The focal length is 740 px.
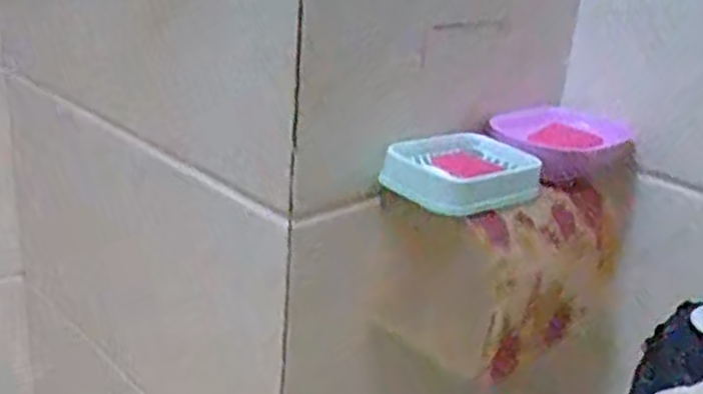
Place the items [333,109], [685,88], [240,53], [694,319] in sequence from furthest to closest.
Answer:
[685,88] → [333,109] → [694,319] → [240,53]

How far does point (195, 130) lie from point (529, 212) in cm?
27.9

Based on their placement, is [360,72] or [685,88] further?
[685,88]

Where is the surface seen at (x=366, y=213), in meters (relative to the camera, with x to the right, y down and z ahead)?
(0.012, 0.014, 0.608)

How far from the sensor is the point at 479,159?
0.648m

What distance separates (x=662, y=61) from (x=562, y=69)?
10.5 centimetres

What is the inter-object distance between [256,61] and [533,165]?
247mm

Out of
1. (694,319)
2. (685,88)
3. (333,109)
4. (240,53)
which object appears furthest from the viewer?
(685,88)

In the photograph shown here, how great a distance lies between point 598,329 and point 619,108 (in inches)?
9.33

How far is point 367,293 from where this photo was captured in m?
0.669

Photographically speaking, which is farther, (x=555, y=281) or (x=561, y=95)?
(x=561, y=95)

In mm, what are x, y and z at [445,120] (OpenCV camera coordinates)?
(90, -73, 706)

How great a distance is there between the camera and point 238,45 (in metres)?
0.461

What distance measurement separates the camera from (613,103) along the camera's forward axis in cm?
78.7

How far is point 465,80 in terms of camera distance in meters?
0.689

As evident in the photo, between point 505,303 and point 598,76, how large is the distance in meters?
0.302

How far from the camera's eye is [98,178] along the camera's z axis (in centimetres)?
49.5

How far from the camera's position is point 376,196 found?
0.601 meters

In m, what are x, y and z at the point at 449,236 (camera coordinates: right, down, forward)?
(0.088, 0.036, 0.667)

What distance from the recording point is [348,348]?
0.696 metres

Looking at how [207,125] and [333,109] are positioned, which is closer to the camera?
[207,125]

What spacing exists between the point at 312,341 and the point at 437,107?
24.6 centimetres

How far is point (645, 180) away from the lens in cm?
71.0
